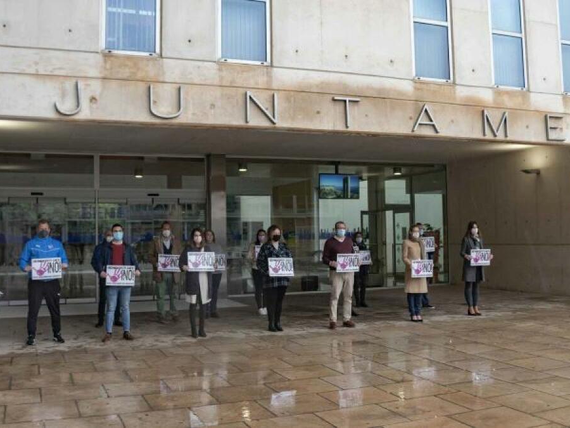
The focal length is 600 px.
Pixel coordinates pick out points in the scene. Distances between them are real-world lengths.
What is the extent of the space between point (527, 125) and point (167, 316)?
304 inches

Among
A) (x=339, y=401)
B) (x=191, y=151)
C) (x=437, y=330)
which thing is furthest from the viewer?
(x=191, y=151)

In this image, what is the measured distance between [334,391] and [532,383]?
2161mm

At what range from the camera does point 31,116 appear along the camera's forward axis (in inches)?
321

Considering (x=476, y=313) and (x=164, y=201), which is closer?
(x=476, y=313)

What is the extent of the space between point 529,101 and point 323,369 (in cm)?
718

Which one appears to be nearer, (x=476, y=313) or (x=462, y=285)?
(x=476, y=313)

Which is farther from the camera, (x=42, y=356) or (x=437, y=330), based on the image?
(x=437, y=330)

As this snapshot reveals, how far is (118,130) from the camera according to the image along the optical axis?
10.3 metres

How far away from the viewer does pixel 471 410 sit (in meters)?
5.48

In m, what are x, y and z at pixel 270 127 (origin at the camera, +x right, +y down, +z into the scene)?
(-0.23, -1.36, 9.41)

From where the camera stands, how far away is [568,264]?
14.1m

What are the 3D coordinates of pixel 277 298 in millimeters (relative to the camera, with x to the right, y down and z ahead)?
(-130, 1404, 9872)

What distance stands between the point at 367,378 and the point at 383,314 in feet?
17.0

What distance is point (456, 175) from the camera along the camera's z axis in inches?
677

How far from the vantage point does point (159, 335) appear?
378 inches

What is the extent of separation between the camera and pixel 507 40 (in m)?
11.6

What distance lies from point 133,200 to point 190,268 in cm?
520

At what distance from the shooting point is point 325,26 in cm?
987

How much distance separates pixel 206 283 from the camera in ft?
31.2

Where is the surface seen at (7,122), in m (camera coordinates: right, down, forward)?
(-4.36, -1.43, 9.47)

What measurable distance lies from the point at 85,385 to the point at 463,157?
1223 cm

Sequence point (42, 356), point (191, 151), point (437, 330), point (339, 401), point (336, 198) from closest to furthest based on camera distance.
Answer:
point (339, 401)
point (42, 356)
point (437, 330)
point (191, 151)
point (336, 198)
